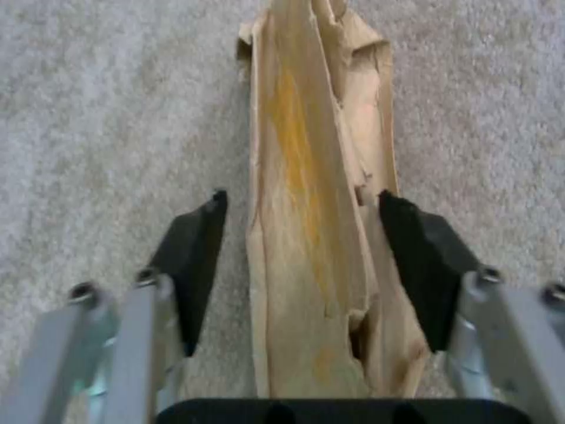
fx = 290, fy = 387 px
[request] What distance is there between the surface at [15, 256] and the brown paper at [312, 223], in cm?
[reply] About 16.7 centimeters.
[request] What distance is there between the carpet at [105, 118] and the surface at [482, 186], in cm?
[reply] About 22.2 centimeters.
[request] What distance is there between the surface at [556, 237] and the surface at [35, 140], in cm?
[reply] About 29.9 centimeters.
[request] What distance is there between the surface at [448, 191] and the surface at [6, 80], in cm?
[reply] About 27.2 centimeters.
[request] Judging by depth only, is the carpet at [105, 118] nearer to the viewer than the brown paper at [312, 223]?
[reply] No.
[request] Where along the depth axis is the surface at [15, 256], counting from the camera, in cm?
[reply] About 15.8 centimeters.
